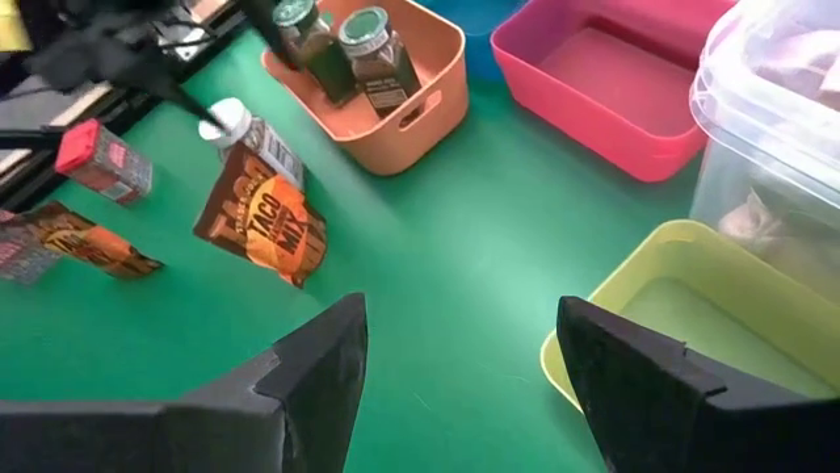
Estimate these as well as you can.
Query: Is the orange bin at (386, 143) too far for the gripper's fingertips, given they can travel 10 centimeters at most?
Result: yes
Query: camera frame: the location of the yellow tray at (692, 288) relative to the orange bin at (386, 143), as left/right, up/down, forward/back distances? (in cm)
Result: right 21.7 centimeters, then down 11.6 centimeters, then back 7.4 centimeters
Query: In the camera frame, which vertical direction should the end effector take to move toward the white-capped jar: up or down?
Result: up
Query: If you use the yellow tray at (692, 288) as a reference, is the white-capped jar on the left or the right in the photo?
Result: left
Query: Would the brown sachet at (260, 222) be too far away for the gripper fingertips to reach if they can move at most 17 centimeters in a straight line?
Result: yes
Query: Would going 10 centimeters forward take the gripper's fingertips beyond the white-capped jar?
Result: no
